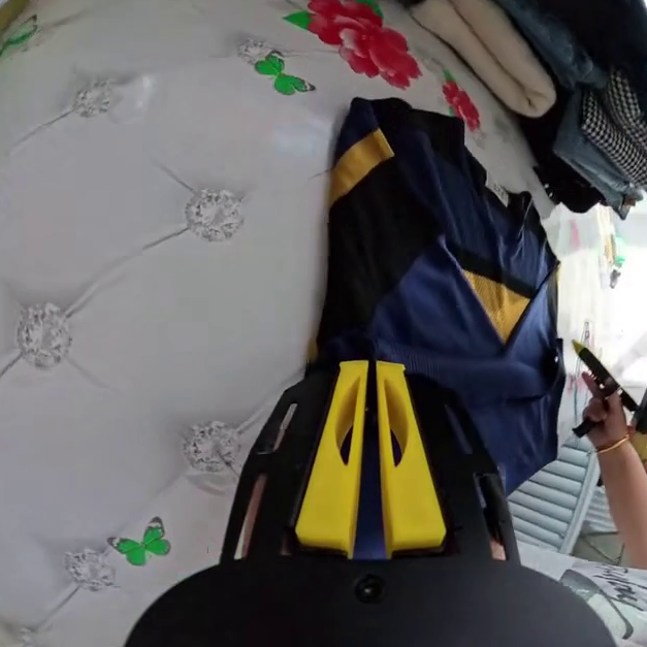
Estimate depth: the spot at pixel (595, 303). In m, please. 0.859 m
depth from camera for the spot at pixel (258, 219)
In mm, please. 187 mm
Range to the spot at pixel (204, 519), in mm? 158 mm
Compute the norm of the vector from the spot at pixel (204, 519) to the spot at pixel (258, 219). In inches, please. 7.8 in
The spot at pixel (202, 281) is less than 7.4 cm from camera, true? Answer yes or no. no
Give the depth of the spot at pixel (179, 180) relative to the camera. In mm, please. 160 mm
